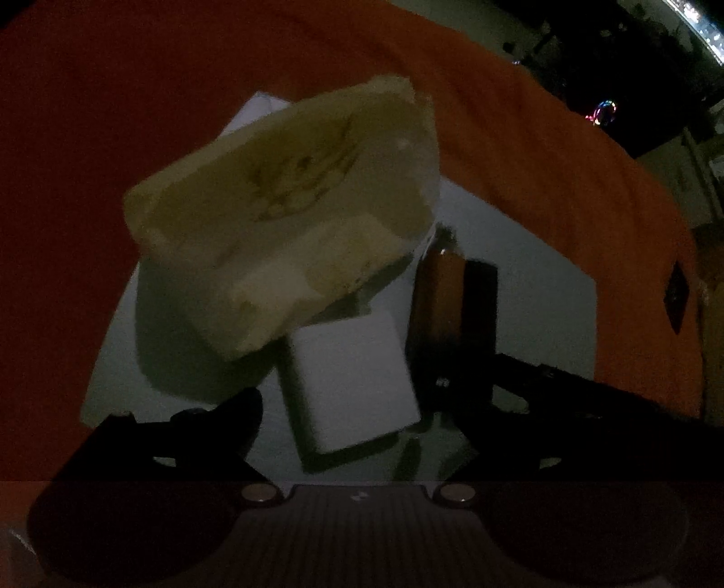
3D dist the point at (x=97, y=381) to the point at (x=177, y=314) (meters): 0.061
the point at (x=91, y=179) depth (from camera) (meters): 0.189
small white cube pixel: (x=353, y=385)
